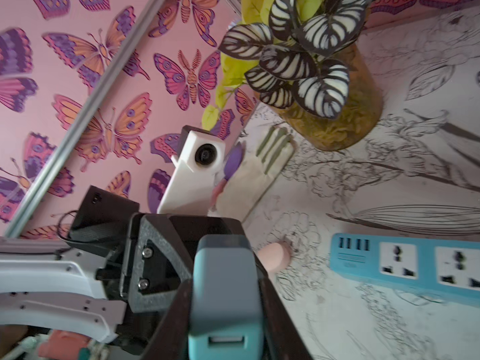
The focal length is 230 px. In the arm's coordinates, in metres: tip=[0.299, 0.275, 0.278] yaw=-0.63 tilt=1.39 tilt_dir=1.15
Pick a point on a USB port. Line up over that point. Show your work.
USB port: at (224, 340)
Going straight down, the gripper lands at: (226, 293)
Error right in the image: about 0.008 m
Error up in the image: about -0.018 m
Image right, in the arm's axes = (cos(yaw), sin(yaw)) = (cos(-0.63), sin(-0.63)) = (0.808, -0.589)
Image up, in the arm's axes = (-sin(yaw), cos(yaw)) = (0.589, 0.808)
Move = error right * image right + error up * image up = 0.008 * (0.808, -0.589) + (-0.018) * (0.589, 0.808) = (-0.004, -0.019) m
Target = tip + move = (0.299, 0.275) + (-0.004, -0.019) = (0.295, 0.256) m
Distance to move = sqrt((-0.004)^2 + (-0.019)^2) = 0.019 m
Already lined up (within 0.02 m)? 0.019 < 0.02, so yes
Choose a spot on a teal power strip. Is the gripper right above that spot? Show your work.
Teal power strip: at (422, 273)
Going straight down, the gripper lands at: (226, 293)
Error right in the image: about 0.040 m
Error up in the image: about 0.066 m
Image right, in the arm's axes = (cos(yaw), sin(yaw)) = (cos(-0.63), sin(-0.63)) = (0.808, -0.589)
Image up, in the arm's axes = (-sin(yaw), cos(yaw)) = (0.589, 0.808)
Move = error right * image right + error up * image up = 0.040 * (0.808, -0.589) + 0.066 * (0.589, 0.808) = (0.071, 0.030) m
Target = tip + move = (0.299, 0.275) + (0.071, 0.030) = (0.370, 0.305) m
Distance to move = sqrt(0.071^2 + 0.030^2) = 0.077 m
Lined up (within 0.02 m)? 0.077 >= 0.02, so no
